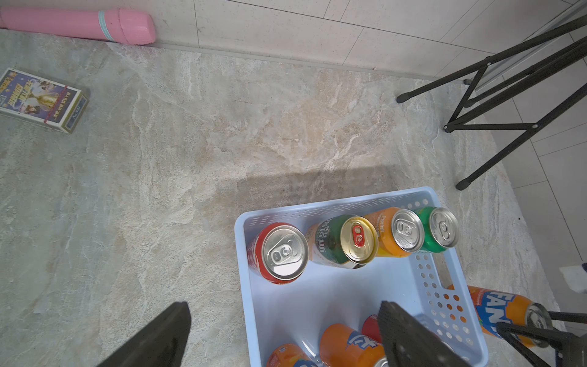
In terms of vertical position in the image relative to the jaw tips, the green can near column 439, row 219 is further up.
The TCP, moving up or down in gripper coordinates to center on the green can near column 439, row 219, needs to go 0.075 meters down.
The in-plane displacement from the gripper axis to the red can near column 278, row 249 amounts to 0.007 meters left and 0.060 meters down.
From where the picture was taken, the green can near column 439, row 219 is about 0.291 meters away.
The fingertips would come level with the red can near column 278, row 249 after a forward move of 0.106 meters.
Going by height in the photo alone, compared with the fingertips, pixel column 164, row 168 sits higher.
